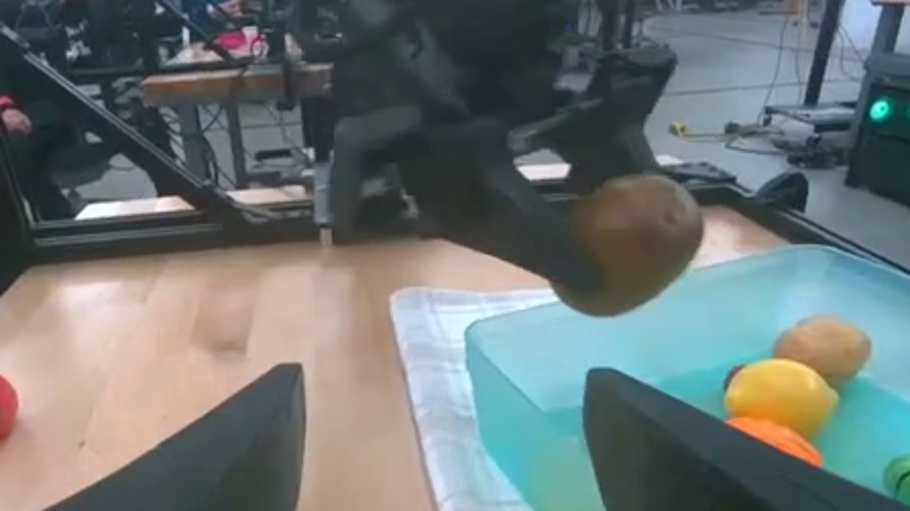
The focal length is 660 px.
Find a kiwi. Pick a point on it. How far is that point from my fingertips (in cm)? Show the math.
Where the fingertips would meet: pixel (445, 406), depth ≈ 10.9 cm
Kiwi: pixel (638, 220), depth ≈ 24.2 cm
Ahead = object depth − fingertip depth = 24.2 − 10.9 = 13.3 cm
Right of the fingertips ≈ 8.4 cm
Down from the fingertips ≈ -4.6 cm
Straight-line distance = √(ahead² + right² + down²) = √(13.3² + 8.4² + (-4.6)²) = 16.4 cm
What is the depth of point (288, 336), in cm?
48.7
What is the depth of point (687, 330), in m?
0.398
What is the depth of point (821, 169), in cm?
323.2
